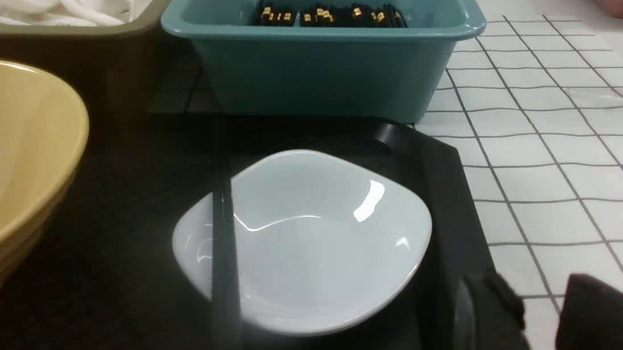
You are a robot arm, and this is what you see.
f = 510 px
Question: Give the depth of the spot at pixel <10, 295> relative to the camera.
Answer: Approximately 29 centimetres.

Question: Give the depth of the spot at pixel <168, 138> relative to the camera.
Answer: Approximately 40 centimetres.

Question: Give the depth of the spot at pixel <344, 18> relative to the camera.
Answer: Approximately 57 centimetres.

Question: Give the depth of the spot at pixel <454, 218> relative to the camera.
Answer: Approximately 28 centimetres.

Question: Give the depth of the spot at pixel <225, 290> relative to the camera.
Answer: Approximately 25 centimetres.

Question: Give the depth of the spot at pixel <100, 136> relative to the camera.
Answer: Approximately 40 centimetres.

